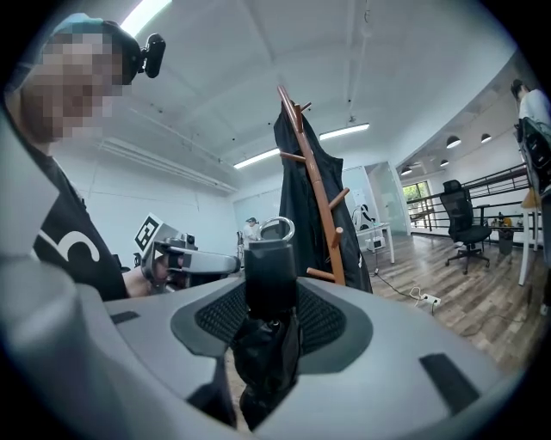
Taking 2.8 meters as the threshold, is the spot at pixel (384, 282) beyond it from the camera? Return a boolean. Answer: False
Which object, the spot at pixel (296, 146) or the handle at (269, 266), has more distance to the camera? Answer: The spot at pixel (296, 146).
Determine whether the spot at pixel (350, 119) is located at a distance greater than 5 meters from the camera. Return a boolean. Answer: False
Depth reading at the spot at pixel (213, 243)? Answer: 3.48 meters.
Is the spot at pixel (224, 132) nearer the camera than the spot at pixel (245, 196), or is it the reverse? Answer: The spot at pixel (224, 132).
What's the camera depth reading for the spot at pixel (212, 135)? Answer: 2.87 meters.
